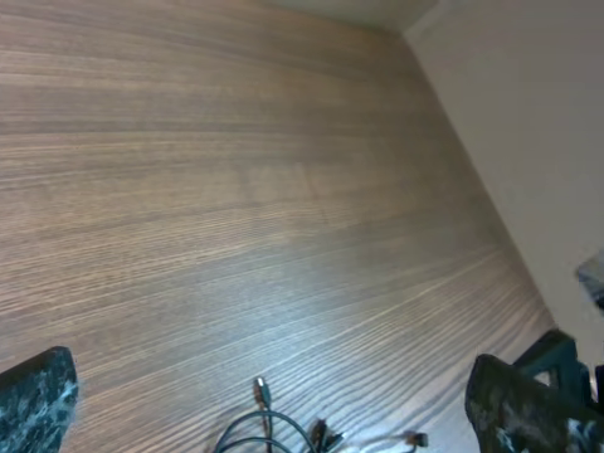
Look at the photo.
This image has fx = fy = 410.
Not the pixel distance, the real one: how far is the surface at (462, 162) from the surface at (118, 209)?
About 69.2 cm
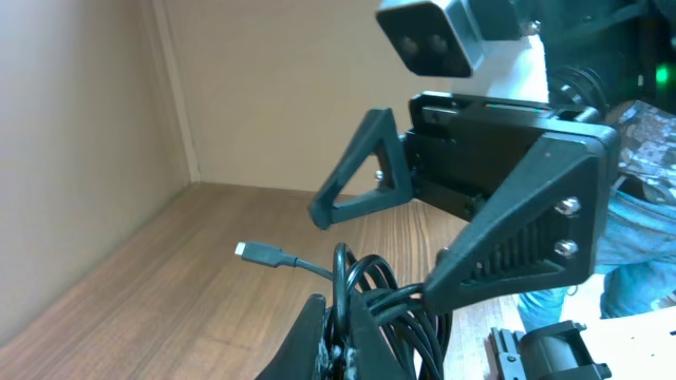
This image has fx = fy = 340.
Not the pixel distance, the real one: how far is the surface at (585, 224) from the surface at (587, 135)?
About 3.5 cm
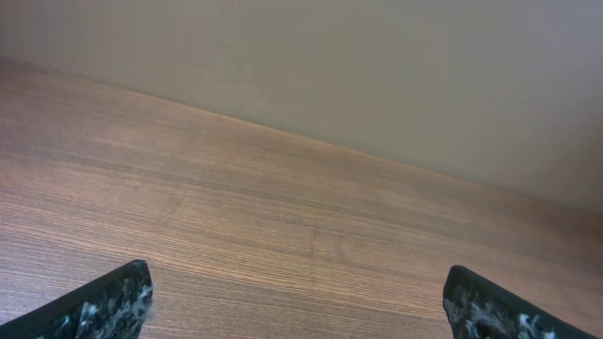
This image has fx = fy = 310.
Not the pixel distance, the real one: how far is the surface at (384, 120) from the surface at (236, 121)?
About 30.5 cm
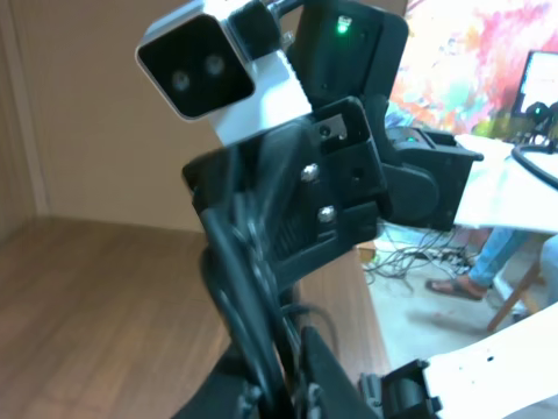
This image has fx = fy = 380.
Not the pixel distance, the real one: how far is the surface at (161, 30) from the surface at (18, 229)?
About 91.2 cm
